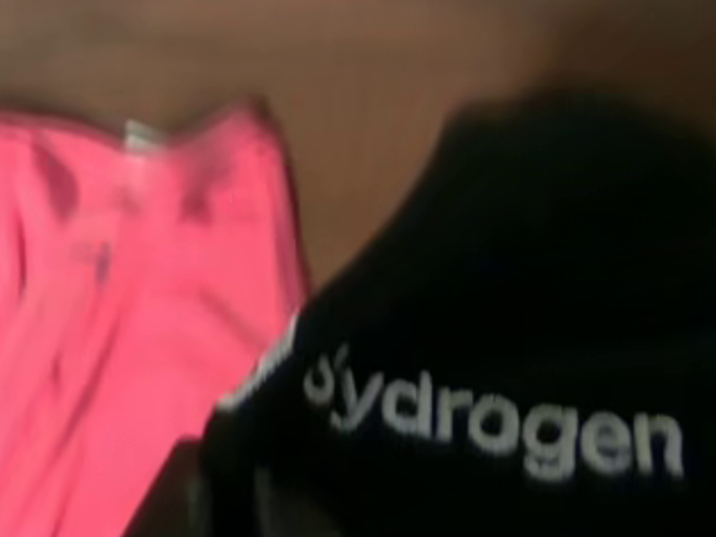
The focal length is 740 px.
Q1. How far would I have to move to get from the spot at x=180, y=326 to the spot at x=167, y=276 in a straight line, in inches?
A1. About 0.9 in.

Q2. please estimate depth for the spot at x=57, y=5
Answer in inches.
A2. It's 15.1 in away.

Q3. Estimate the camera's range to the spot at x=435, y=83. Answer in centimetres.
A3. Close to 29.6 cm.

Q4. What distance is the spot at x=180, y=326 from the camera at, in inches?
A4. 12.7 in.

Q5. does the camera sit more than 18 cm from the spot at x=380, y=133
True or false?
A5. True

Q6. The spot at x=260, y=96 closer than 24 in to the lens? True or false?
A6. True

